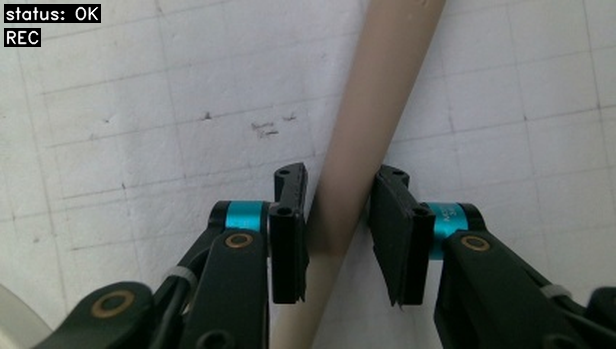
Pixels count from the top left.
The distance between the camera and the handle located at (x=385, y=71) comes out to 8.2 centimetres.
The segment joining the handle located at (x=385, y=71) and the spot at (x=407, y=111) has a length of 3.1 centimetres.
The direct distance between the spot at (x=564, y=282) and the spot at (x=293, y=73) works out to 11.9 centimetres.
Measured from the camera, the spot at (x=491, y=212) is 10.9 centimetres away.
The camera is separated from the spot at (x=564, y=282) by 10.8 centimetres.
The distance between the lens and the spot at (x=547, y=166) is 10.7 centimetres.
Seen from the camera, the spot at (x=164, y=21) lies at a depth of 11.3 centimetres.
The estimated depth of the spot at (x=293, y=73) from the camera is 11.1 centimetres.
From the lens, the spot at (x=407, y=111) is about 10.9 centimetres away.
